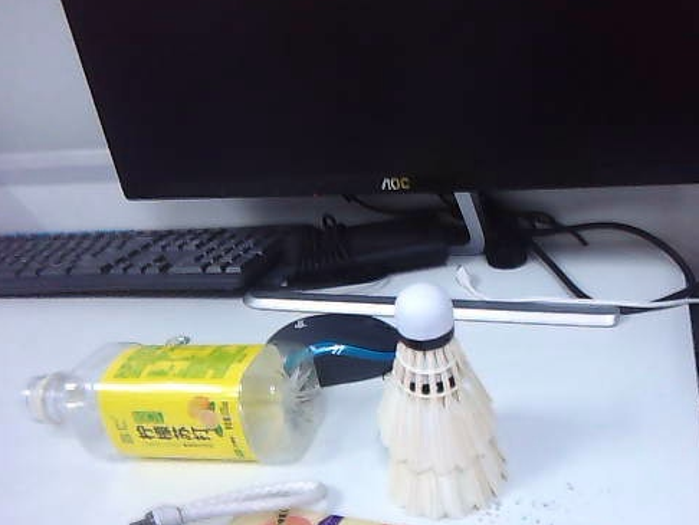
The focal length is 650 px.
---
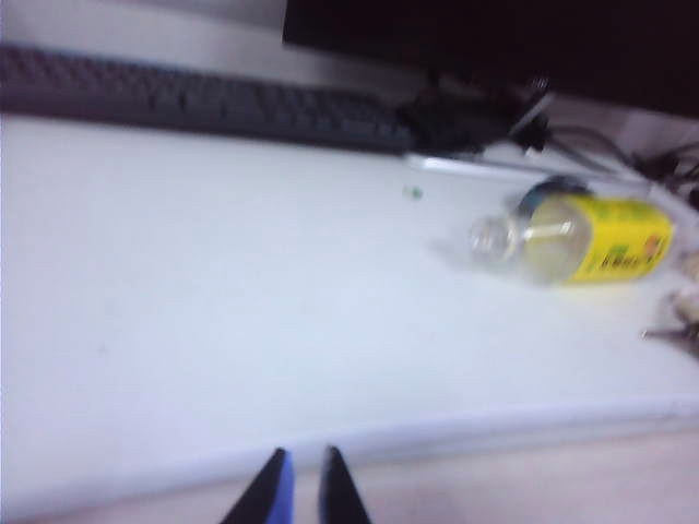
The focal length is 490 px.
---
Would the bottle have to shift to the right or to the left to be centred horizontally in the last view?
left
